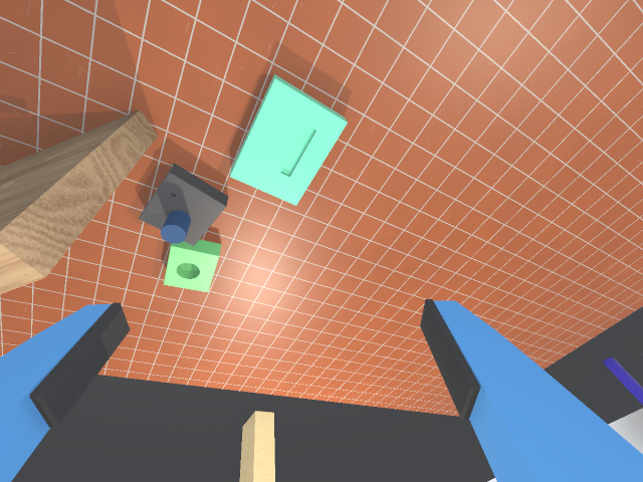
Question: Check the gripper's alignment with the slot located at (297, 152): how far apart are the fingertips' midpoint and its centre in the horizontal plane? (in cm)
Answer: 5 centimeters.

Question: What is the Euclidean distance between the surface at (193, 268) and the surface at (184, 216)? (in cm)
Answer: 9 centimeters.

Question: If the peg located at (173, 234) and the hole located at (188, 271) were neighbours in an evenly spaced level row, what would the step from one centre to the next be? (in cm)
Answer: 7 centimeters.

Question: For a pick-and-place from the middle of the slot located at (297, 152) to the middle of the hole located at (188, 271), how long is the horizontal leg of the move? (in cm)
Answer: 19 centimeters.

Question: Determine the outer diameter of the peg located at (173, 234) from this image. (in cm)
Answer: 2 centimeters.

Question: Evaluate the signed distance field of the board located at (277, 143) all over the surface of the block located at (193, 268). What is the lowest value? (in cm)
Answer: 9 centimeters.

